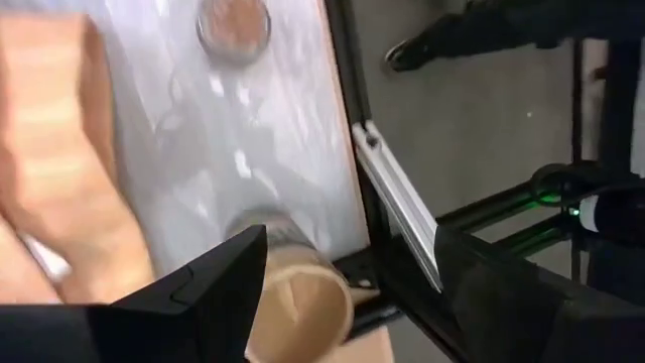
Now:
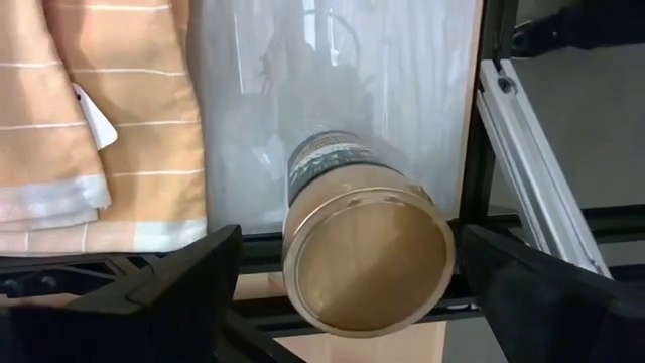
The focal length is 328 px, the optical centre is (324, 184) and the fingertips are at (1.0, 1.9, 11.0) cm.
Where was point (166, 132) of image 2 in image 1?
[113, 248]
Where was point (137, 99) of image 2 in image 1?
[78, 225]
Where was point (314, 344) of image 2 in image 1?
out of view
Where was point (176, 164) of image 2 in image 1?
[128, 273]
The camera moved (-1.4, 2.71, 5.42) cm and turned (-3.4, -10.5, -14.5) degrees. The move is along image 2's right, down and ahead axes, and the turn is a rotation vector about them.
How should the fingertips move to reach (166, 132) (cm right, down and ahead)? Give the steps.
Match in image 1: (113, 248)
Lens distortion: small
With the camera's turn undone = (113, 248) rotated by (3.4, 10.5, 14.5) degrees = (184, 181)
Shift in y = 181 - 132 = 49 px
Pixels from centre = 181 - 184 = -3 px
Depth = (focal length × move down - pixels from centre × move ahead) / shift = (328 × 2.71 - (-3) × 5.42) / 49 = (888.88 - (-16.26)) / 49 = 905.14 / 49 = 18.5 cm
Right of the camera = (x - centre x) × depth / focal length = (166 - 324) × 18.5 / 328 = -8.9 cm
Down from the camera = (y - centre y) × depth / focal length = (132 - 184) × 18.5 / 328 = -2.9 cm
From the fingertips = (right, down, depth) - fingertips = (-8.9, -2.9, 18.5) - (1.0, 1.9, 11.0) = (-9.9, -4.8, 7.5) cm
Would closing now pinch that exact spot? no
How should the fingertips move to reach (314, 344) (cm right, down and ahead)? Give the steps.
Match in image 1: out of view, so can't triangulate
Estimated depth ≈ 24.4 cm
Right of the camera = (x - centre x) × depth / focal length = (314 - 324) × 24.4 / 328 = -0.7 cm
Down from the camera = (y - centre y) × depth / focal length = (344 - 184) × 24.4 / 328 = 11.9 cm
From the fingertips = (right, down, depth) - fingertips = (-0.7, 11.9, 24.4) - (1.0, 1.9, 11.0) = (-1.7, 10.0, 13.4) cm
Would closing now pinch that exact spot? no
